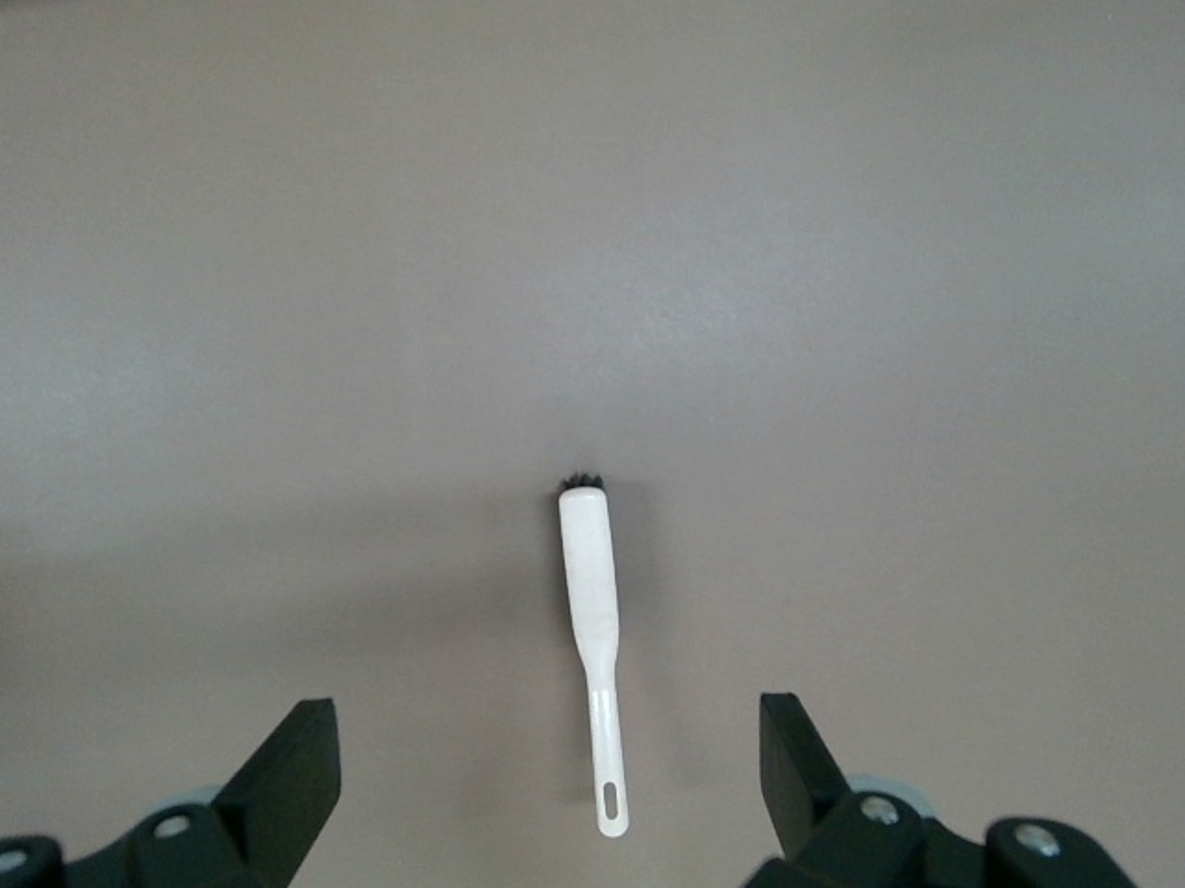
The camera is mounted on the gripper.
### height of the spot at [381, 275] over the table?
0.0 centimeters

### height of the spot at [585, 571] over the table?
4.4 centimeters

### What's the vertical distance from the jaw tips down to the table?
45.6 centimeters

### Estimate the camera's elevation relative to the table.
61.3 centimeters

